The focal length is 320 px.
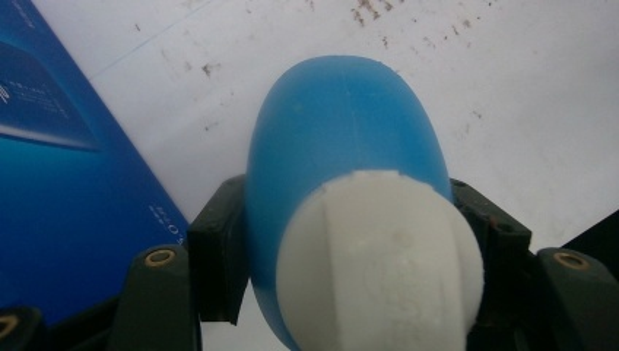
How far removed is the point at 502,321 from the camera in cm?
7.6

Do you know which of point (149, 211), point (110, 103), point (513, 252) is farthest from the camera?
point (110, 103)

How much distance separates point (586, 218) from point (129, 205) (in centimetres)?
32.5

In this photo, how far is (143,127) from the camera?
9.06 inches

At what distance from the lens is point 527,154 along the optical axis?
242 mm

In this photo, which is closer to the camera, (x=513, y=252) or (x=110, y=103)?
(x=513, y=252)

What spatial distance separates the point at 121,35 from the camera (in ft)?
0.745

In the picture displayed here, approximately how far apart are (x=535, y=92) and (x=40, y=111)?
0.317 metres

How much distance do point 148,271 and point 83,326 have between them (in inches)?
0.68

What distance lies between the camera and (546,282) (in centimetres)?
6.2

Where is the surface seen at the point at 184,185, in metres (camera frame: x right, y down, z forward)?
(-0.092, 0.007, 0.233)

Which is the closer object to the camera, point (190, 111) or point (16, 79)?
point (16, 79)

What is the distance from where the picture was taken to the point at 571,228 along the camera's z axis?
0.246 m

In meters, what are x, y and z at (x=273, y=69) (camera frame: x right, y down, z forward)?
(-0.026, -0.078, 0.232)

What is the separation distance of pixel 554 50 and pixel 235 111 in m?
0.244

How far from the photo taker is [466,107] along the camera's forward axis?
0.238m

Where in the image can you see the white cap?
(378, 263)

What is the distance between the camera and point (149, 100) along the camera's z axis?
0.230 metres

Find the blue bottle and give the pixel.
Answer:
[343, 168]
